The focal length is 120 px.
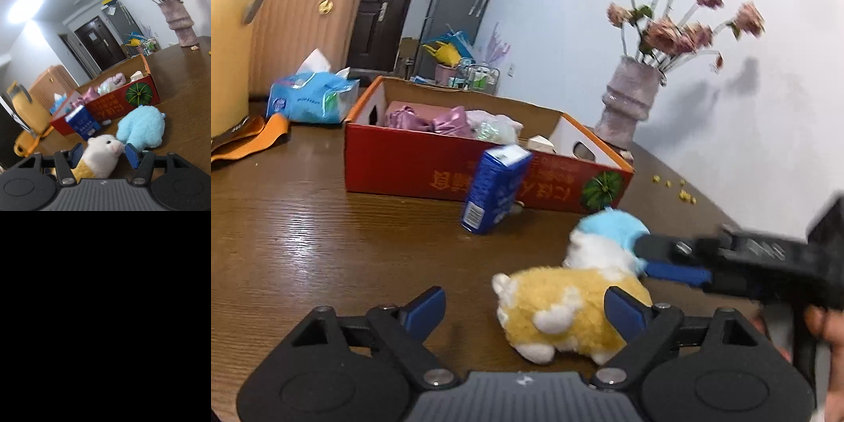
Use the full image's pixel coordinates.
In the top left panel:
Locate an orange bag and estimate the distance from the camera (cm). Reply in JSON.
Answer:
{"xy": [24, 139], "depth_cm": 49.0}

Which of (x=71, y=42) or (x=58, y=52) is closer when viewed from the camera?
(x=58, y=52)

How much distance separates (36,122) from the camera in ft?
1.858

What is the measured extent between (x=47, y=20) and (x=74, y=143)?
409.3 cm

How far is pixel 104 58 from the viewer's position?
461.8cm

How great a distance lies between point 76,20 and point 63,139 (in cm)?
501.0

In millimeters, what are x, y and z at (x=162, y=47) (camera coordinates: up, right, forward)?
(920, 880, 1569)

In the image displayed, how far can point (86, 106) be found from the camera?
28.6 cm

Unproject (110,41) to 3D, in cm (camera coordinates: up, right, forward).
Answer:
(250.0, 20.6, 421.9)

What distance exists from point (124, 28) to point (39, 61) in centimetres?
229.3

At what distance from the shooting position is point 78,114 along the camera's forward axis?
0.859 ft

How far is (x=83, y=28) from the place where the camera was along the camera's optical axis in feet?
13.213

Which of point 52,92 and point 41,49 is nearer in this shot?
point 52,92

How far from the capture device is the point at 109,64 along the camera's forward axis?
4.732m

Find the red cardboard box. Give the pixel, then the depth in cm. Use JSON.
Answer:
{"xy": [112, 105], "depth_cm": 27.4}

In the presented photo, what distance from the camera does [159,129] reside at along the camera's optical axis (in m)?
0.163

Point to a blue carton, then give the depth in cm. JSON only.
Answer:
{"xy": [83, 125], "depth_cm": 27.2}

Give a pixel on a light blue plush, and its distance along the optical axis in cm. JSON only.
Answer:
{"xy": [143, 127], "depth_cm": 17.2}

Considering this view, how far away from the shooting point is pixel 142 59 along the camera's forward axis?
0.402 m

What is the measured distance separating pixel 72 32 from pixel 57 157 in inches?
204.48

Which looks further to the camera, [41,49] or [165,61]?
[41,49]
